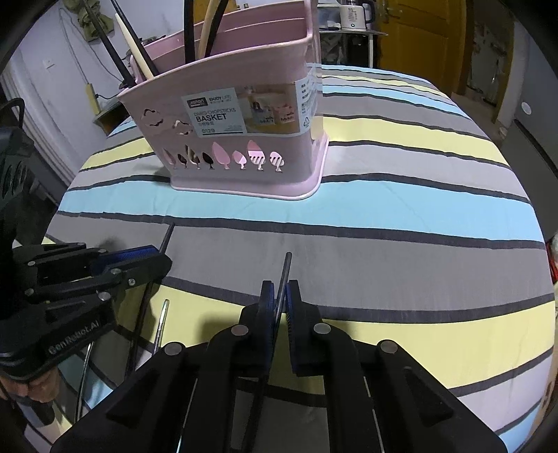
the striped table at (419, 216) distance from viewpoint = 12.7cm
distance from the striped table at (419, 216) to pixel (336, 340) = 10.9cm
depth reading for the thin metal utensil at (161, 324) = 12.3cm
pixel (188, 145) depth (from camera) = 14.0cm
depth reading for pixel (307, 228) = 14.1cm
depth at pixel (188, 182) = 17.9cm
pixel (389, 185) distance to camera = 14.5cm
